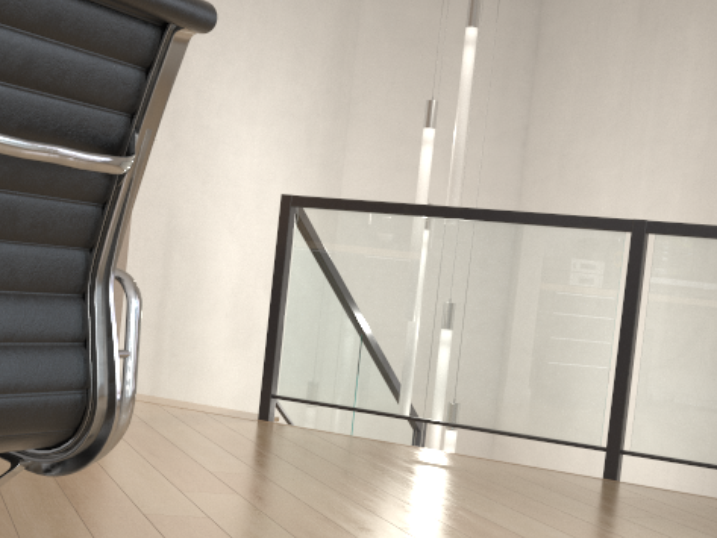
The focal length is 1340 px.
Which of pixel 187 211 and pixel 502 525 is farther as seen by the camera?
pixel 187 211

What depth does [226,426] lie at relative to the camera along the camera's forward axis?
554cm

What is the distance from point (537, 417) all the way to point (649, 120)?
272 cm

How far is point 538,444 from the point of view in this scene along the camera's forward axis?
27.4 feet

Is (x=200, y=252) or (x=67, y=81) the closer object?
(x=67, y=81)

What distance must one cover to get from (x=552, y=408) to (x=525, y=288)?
1.60 ft

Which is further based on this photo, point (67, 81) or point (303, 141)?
point (303, 141)

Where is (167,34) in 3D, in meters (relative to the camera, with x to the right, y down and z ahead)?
(-0.23, -0.28, 1.59)

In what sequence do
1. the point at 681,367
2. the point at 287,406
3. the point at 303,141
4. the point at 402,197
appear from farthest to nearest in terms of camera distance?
the point at 402,197, the point at 303,141, the point at 287,406, the point at 681,367

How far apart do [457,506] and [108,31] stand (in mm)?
2934

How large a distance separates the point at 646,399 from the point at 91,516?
101 inches

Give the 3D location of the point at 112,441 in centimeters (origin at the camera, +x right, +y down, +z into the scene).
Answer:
(-31, 22, 170)

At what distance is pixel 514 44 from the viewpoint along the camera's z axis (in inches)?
351

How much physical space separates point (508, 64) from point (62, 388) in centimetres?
755

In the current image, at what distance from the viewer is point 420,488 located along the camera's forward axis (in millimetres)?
4475

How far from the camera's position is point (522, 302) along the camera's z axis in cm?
546

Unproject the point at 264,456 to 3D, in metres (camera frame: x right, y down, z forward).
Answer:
(-0.34, 0.67, 4.79)

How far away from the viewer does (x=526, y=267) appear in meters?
5.46

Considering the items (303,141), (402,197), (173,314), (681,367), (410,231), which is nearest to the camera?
(681,367)

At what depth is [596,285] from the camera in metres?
5.34

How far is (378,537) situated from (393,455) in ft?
5.54

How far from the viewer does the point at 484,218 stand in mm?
5525

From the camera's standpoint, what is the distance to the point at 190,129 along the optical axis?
690cm
